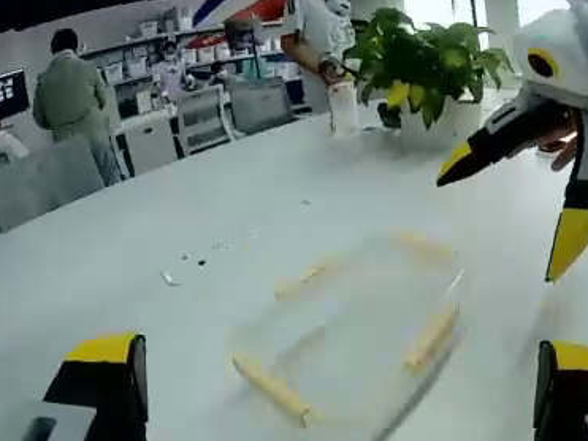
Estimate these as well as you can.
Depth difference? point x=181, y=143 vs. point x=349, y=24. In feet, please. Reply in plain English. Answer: The depth gap between point x=349, y=24 and the farther point x=181, y=143 is 4.2ft.
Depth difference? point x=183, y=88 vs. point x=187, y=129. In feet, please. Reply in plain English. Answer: The depth gap between point x=187, y=129 and the farther point x=183, y=88 is 4.3ft.
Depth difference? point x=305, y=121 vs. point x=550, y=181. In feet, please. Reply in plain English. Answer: The depth gap between point x=550, y=181 and the farther point x=305, y=121 is 2.6ft.
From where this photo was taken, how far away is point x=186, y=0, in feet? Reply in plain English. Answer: From the viewpoint of this photo, point x=186, y=0 is 15.7ft away.
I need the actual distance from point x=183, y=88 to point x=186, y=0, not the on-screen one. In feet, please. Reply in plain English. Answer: The vector from point x=183, y=88 to point x=186, y=0 has a length of 7.1ft.
